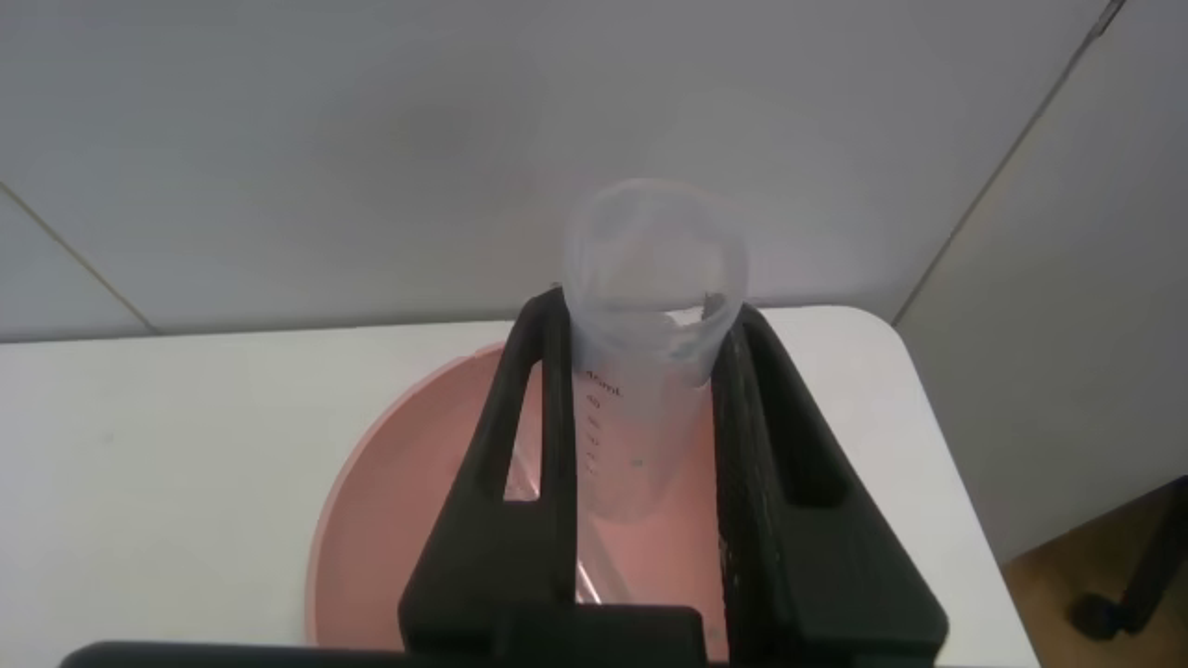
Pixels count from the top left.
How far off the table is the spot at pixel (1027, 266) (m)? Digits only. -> 0.026
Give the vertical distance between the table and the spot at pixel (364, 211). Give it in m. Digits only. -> 0.077
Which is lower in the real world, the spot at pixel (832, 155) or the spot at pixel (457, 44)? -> spot at pixel (832, 155)
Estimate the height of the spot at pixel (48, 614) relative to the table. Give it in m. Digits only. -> 0.000
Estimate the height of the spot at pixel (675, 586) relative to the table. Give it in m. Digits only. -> 0.024
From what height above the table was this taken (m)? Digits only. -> 0.250
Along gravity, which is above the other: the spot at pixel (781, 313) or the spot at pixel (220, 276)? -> spot at pixel (220, 276)
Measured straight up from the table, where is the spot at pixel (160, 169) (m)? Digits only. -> 0.102
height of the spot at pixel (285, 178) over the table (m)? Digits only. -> 0.095
